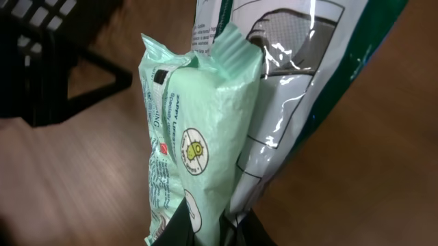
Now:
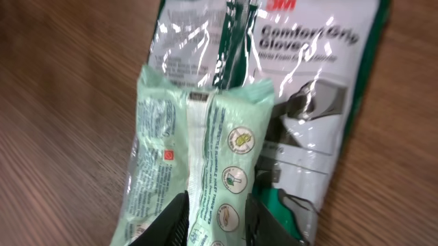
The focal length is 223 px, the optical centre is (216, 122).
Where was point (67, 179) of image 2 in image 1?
[138, 162]
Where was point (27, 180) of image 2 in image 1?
[107, 159]
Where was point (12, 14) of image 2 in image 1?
[106, 47]
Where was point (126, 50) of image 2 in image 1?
hidden
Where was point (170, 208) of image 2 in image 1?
on the gripper
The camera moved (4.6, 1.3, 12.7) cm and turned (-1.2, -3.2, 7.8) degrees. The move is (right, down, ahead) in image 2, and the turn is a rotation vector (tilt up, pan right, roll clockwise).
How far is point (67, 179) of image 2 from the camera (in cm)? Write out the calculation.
In image 1: (138, 162)
Lens distortion: small
Corrected for the turn = (138, 162) rotated by (1.2, 3.2, -7.8) degrees = (158, 166)
Parallax in x = 158 - 67 = 91 px
Pixels from centre = 158 - 216 = -58 px
Depth = (focal length * move right - pixels from centre * move ahead) / parallax = (223 * 4.6 - (-58) * 12.7) / 91 = (1025.8 - (-736.6)) / 91 = 1762.4 / 91 = 19.4 cm
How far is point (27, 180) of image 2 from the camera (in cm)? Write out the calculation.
In image 1: (107, 159)
Lens distortion: small
Corrected for the turn = (107, 159) rotated by (1.2, 3.2, -7.8) degrees = (128, 167)
Parallax in x = 128 - 27 = 101 px
Pixels from centre = 128 - 216 = -88 px
Depth = (focal length * move right - pixels from centre * move ahead) / parallax = (223 * 4.6 - (-88) * 12.7) / 101 = (1025.8 - (-1117.6)) / 101 = 2143.4 / 101 = 21.2 cm
